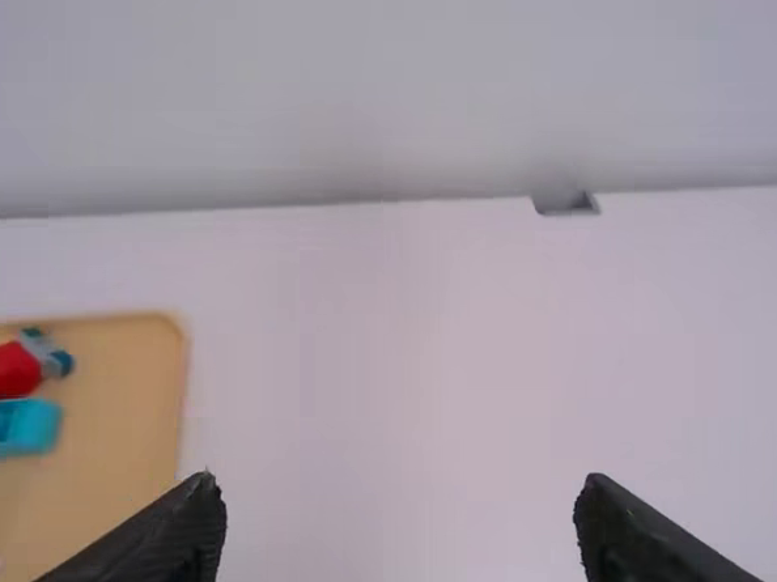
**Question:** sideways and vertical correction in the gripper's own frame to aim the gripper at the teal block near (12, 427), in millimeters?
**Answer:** Go 247 mm to the left and 135 mm down.

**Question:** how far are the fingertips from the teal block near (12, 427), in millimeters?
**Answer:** 341 mm away.

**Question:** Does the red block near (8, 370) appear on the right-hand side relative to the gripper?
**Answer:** no

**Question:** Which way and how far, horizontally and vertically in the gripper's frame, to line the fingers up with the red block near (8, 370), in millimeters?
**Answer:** The sideways and vertical offset from the gripper's axis to the red block near (8, 370) is 264 mm to the left and 112 mm down.

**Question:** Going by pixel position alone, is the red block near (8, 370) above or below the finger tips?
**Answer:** In the picture, the red block near (8, 370) is above the finger tips.

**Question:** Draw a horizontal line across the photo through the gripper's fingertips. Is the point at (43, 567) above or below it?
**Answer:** In the photo, the point at (43, 567) is below the gripper's fingertips.

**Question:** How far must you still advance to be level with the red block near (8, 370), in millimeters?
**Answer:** 224 mm ahead.

